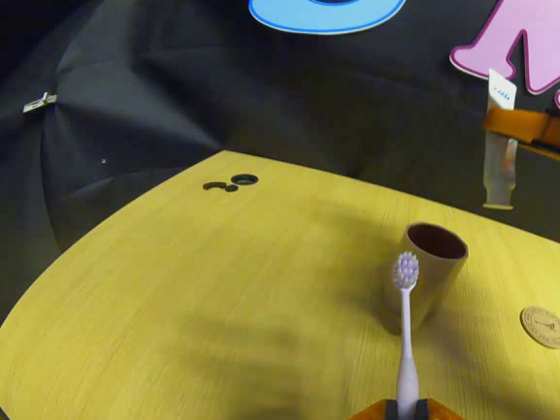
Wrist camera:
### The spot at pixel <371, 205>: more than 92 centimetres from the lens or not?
No.

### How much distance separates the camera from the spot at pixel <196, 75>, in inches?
Around 23.8 inches.

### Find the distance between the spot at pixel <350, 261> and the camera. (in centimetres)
Around 41.9 centimetres.

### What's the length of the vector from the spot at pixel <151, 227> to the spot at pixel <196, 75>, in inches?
Around 14.8 inches.

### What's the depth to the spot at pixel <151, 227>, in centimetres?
Around 45.9 centimetres.

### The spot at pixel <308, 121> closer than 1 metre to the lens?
Yes.

